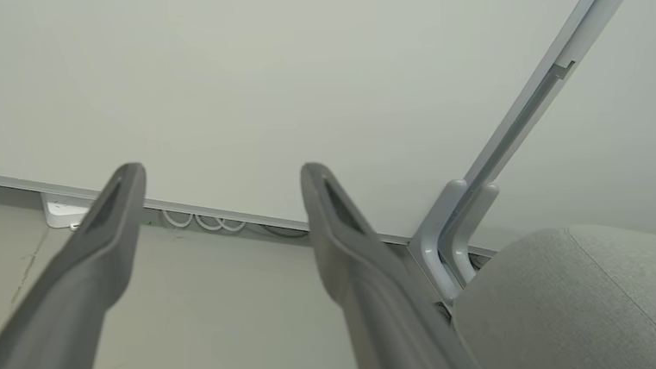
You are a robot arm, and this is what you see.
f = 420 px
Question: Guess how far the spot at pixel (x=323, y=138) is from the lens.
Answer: 73.6 centimetres.

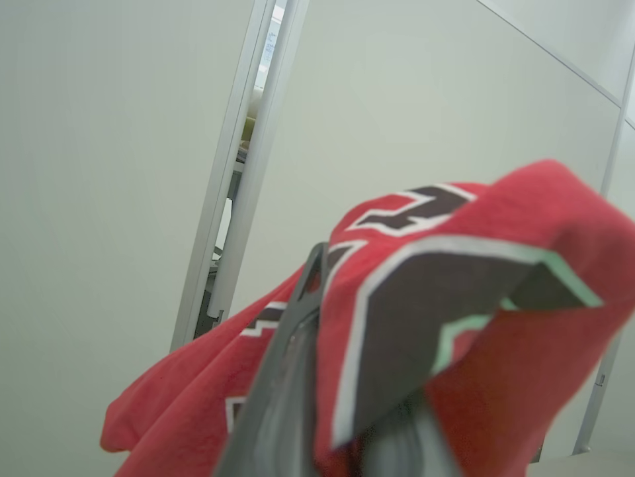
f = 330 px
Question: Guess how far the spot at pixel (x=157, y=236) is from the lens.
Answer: 51.0 centimetres.

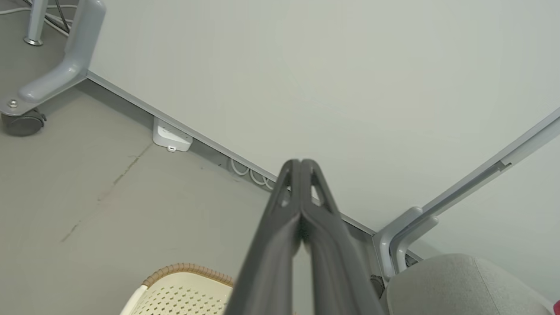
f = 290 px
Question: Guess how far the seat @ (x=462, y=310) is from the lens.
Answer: 52.0 centimetres.

